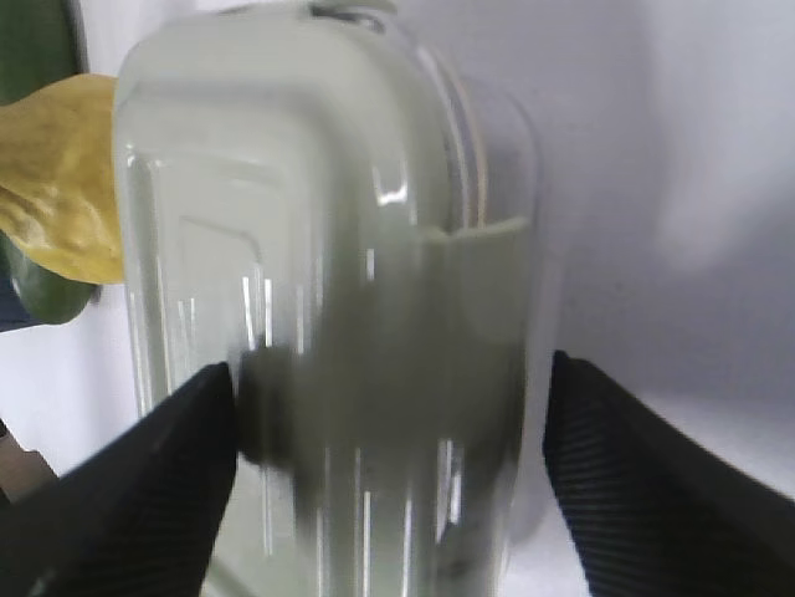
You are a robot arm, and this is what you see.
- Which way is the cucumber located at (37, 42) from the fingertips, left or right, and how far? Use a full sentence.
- The left/right displacement of the cucumber located at (37, 42) relative to the tool tip is 159 millimeters left.
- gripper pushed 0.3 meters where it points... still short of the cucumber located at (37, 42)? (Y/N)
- N.
